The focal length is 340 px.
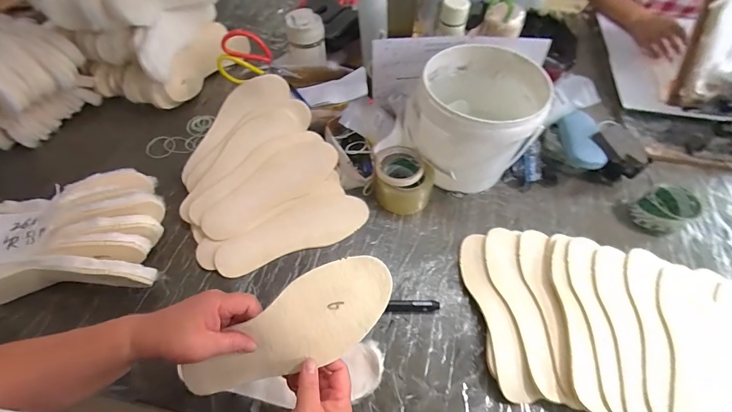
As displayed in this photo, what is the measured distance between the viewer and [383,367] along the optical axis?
1.602 feet

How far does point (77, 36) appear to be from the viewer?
65.5 cm

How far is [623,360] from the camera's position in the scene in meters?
0.47

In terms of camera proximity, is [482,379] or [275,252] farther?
[275,252]

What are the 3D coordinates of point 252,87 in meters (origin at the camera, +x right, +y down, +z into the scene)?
(-0.218, -0.227, 0.657)

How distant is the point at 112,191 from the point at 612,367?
77.5 centimetres

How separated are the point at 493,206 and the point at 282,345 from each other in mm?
475

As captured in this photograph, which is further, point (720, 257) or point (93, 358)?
point (720, 257)

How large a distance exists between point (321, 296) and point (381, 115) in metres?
0.46

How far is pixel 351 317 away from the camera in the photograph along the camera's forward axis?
0.38m

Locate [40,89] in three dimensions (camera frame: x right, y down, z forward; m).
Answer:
(-0.599, -0.214, 0.633)

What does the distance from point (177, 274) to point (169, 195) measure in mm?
172

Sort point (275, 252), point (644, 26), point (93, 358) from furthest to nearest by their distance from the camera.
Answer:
1. point (644, 26)
2. point (275, 252)
3. point (93, 358)

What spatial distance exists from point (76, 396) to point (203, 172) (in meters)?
0.40

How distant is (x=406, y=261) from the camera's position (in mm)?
599

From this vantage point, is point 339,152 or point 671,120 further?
point 671,120

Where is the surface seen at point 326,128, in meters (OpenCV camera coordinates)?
(-0.078, -0.155, 0.688)

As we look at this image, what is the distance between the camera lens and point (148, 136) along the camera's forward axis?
2.461 feet

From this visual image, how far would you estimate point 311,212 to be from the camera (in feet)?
2.08

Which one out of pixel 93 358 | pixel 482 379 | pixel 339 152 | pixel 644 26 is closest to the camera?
pixel 93 358

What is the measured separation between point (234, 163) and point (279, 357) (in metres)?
0.40

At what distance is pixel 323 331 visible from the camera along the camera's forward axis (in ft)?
1.23

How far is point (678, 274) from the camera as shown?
0.54 meters
